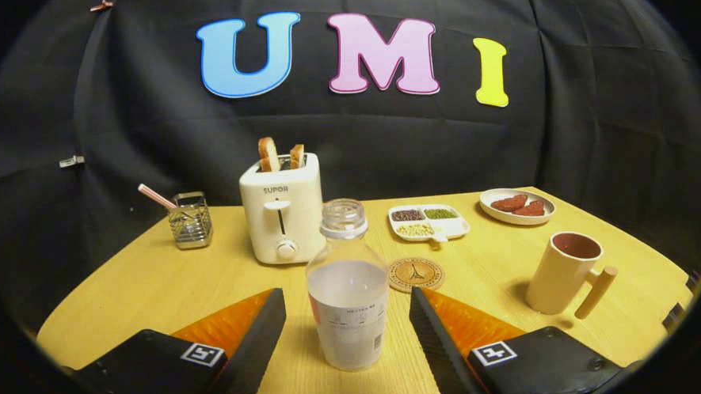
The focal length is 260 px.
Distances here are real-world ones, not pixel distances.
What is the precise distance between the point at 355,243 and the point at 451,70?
811mm

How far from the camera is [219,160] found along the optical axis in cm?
65.7

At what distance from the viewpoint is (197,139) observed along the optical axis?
62.1cm

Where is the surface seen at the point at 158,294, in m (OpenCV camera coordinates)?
(-0.291, 0.174, 0.285)

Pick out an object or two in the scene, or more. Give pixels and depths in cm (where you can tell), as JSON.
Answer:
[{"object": "wooden table", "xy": [172, 287], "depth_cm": 30.9}, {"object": "white toaster", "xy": [281, 217], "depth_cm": 34.8}, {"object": "small glass holder", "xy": [191, 219]}, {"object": "cream mug", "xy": [564, 271], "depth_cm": 20.3}, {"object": "round brown coaster", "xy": [417, 274], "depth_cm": 35.4}]

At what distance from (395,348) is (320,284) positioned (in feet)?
0.50

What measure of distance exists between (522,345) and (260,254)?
1.253 ft

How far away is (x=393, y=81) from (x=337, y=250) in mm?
689

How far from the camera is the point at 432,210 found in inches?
22.10

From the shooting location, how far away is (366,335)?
0.17 meters

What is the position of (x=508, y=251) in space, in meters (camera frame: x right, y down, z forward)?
(0.281, 0.114, 0.391)

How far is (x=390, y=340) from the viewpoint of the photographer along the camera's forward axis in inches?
9.52

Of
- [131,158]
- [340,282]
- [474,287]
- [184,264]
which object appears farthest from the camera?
[131,158]

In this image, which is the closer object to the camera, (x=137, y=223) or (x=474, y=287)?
(x=474, y=287)

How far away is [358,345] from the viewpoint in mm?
176

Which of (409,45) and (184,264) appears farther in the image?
(409,45)

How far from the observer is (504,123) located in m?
0.81

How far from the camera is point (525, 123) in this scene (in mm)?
842
